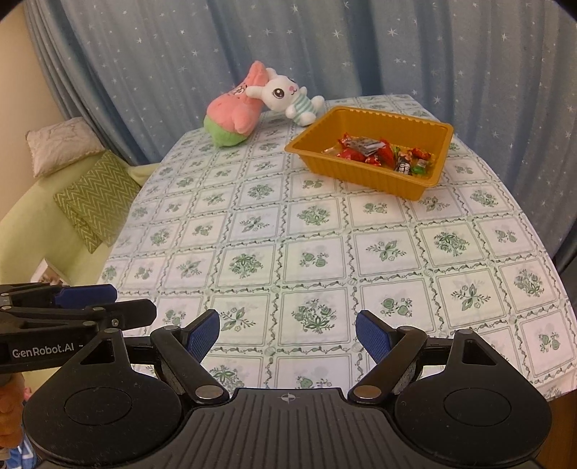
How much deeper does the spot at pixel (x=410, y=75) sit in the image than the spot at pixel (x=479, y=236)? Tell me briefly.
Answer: Just about 35.9 cm.
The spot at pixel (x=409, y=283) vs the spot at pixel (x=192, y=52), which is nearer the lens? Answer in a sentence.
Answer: The closer one is the spot at pixel (x=409, y=283).
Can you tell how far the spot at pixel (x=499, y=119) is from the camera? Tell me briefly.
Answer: 62.9 cm or so.
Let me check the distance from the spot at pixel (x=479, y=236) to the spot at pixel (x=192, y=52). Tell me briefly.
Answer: Roughly 108.6 cm in a straight line.
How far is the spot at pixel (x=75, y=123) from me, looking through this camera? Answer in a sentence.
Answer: The camera is 103.7 cm from the spot at pixel (x=75, y=123).
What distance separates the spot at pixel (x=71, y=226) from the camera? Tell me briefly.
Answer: Around 103.9 cm.
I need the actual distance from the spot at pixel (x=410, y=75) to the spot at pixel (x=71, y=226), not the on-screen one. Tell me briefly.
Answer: ~159.8 cm
